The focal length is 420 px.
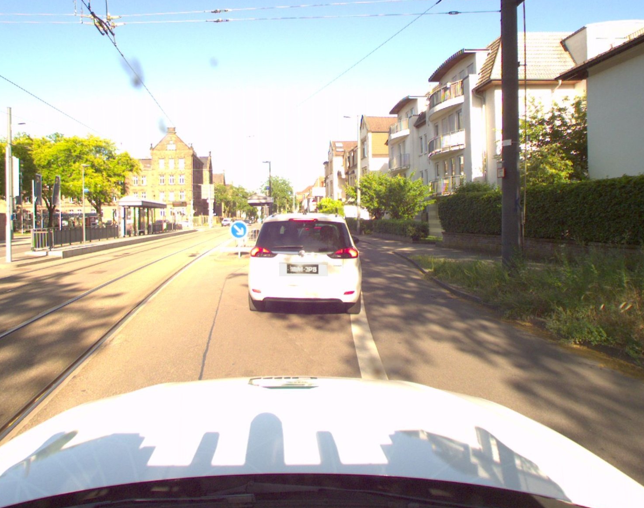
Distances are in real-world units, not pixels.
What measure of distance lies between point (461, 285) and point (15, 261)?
574 inches

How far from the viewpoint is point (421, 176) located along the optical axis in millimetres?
34908

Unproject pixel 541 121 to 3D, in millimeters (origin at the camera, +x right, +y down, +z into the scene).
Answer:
(9704, -5947, 19672)

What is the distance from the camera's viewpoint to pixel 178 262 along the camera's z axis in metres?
15.0

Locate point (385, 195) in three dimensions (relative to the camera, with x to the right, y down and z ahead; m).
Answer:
(4.36, -4.22, 30.57)

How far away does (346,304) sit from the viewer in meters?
7.15

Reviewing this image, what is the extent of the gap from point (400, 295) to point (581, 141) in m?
15.8

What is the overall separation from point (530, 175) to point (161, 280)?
1612 centimetres

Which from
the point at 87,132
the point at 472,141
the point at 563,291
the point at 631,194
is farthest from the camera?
the point at 87,132

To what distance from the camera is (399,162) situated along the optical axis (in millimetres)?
38454

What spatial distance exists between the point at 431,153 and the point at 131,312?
27.3 meters

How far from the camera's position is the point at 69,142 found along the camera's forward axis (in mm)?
47976

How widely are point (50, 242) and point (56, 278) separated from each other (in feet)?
23.6

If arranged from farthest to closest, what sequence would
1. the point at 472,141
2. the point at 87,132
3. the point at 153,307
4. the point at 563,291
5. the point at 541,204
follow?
the point at 87,132 > the point at 472,141 > the point at 541,204 > the point at 153,307 > the point at 563,291

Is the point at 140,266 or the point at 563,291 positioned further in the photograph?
the point at 140,266

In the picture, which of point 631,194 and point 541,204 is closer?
point 631,194

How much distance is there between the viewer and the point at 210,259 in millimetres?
15413

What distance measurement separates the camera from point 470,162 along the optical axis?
25661 mm

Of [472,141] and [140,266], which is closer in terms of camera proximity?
[140,266]

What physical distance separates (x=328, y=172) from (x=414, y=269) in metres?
62.3

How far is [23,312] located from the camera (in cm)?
676

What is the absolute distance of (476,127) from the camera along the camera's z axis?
25.2 meters

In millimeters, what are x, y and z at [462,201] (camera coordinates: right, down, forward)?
(5505, -2133, 17615)
